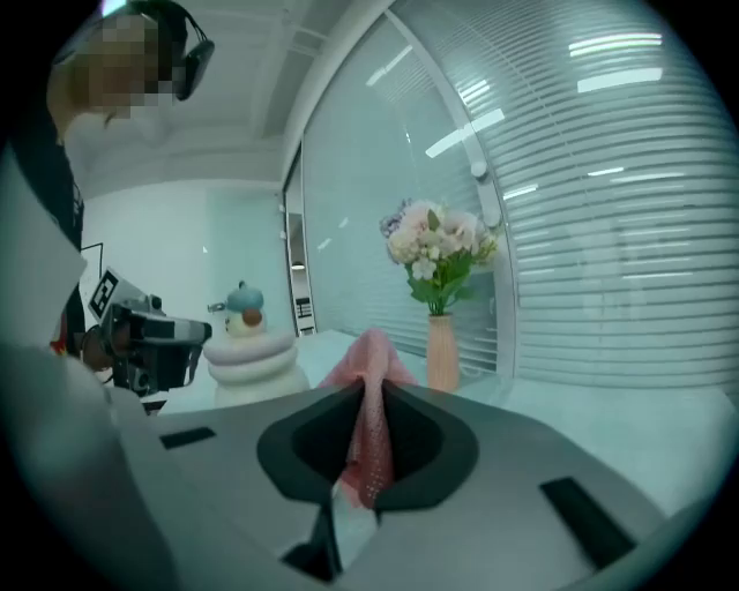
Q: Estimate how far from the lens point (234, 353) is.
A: About 8.3 cm.
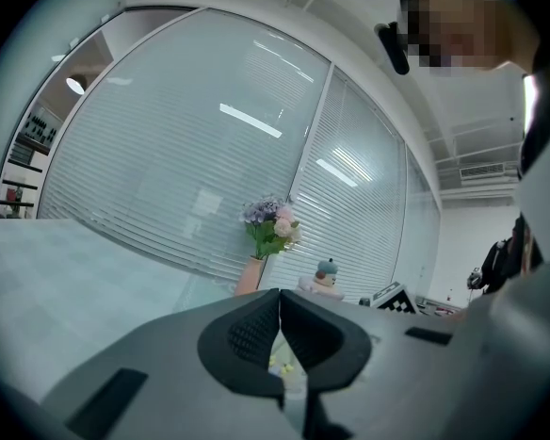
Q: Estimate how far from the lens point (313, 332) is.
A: About 6.7 cm.
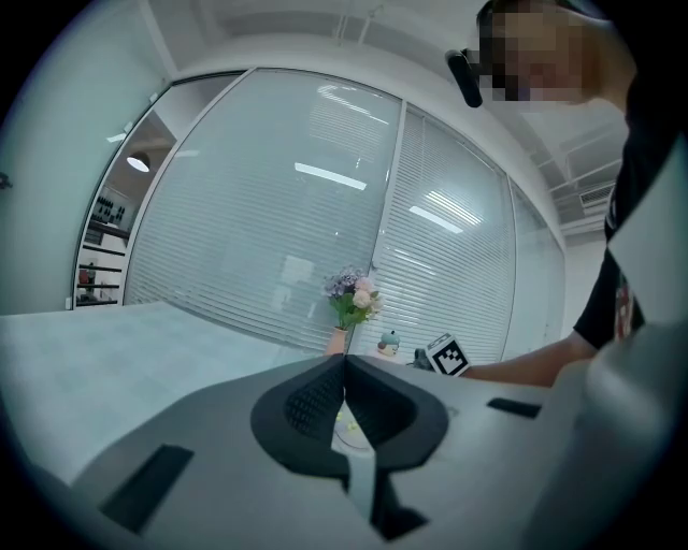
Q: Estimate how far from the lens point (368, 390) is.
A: About 8.2 cm.
